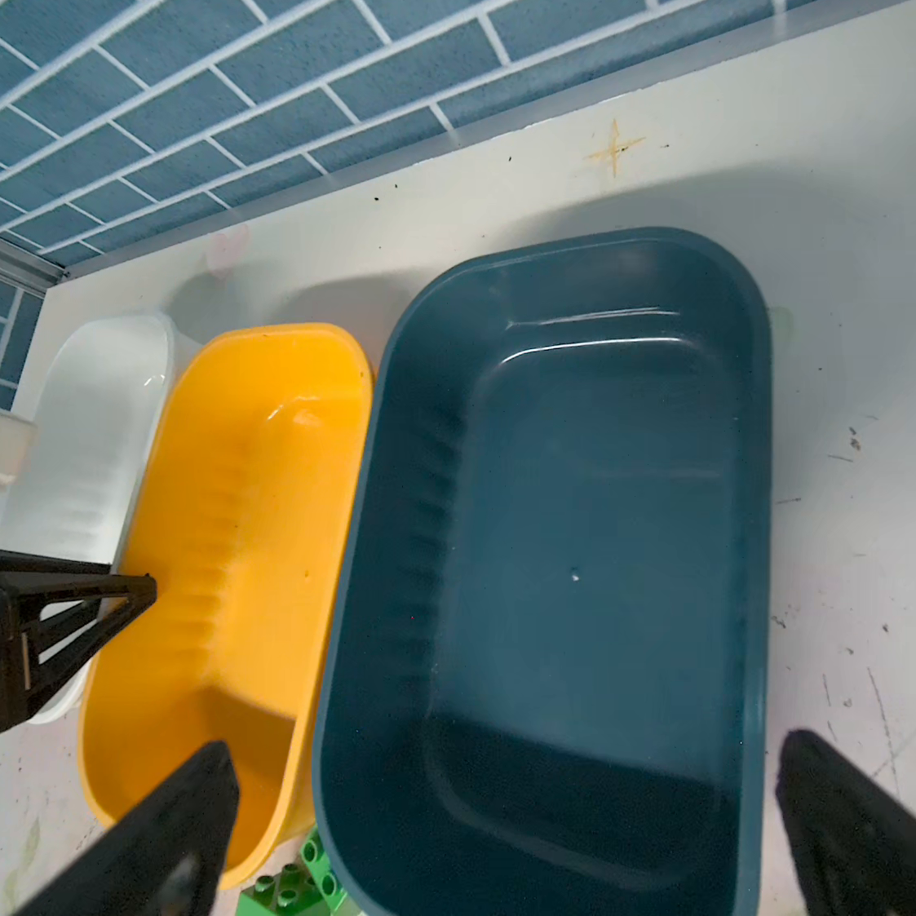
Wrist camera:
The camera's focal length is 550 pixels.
I want to know the distance between the gripper fingertips and the blue brick at [452, 57].
approx. 383mm

In which direction and by how much should the end effector translate sideways to align with the yellow tub at [213, 669]?
172mm left

How far should I advance the hand so its fingertips are level with the yellow tub at [213, 669]?
approx. 183mm

